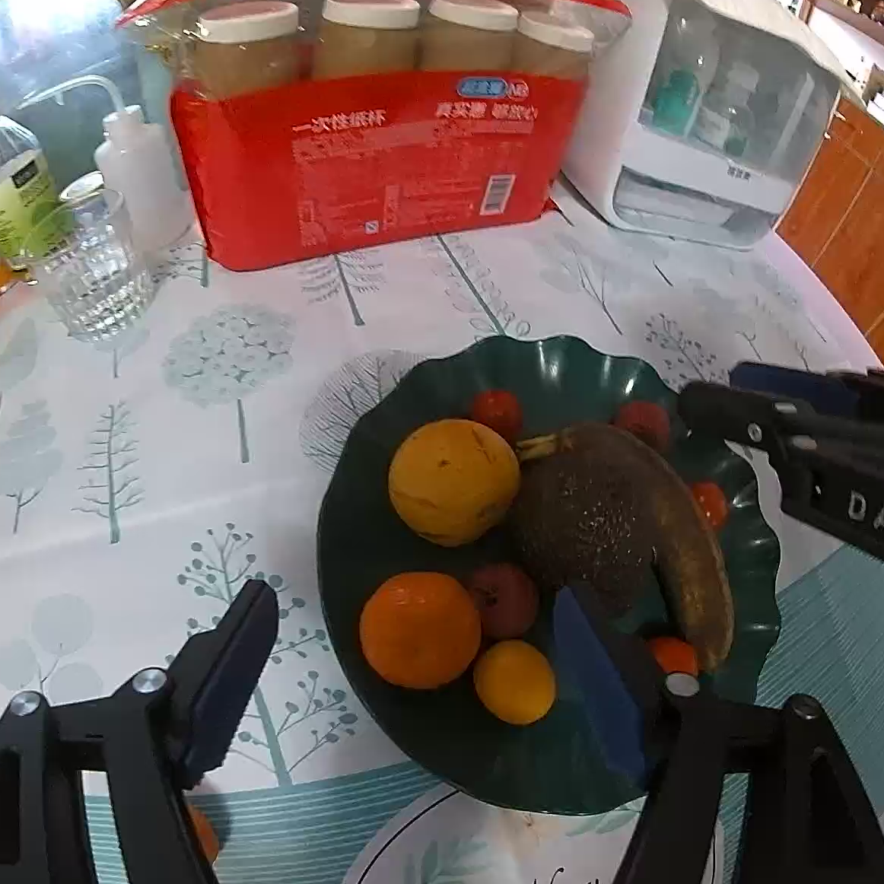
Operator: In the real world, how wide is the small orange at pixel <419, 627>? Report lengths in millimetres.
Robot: 45 mm
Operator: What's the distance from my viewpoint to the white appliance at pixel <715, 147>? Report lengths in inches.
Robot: 10.6 in
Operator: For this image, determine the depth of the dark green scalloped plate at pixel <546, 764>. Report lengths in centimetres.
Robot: 16.0 cm
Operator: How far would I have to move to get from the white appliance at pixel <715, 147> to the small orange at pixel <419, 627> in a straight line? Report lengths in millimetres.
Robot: 440 mm
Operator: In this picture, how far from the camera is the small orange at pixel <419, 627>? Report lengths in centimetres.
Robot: 16.0 cm
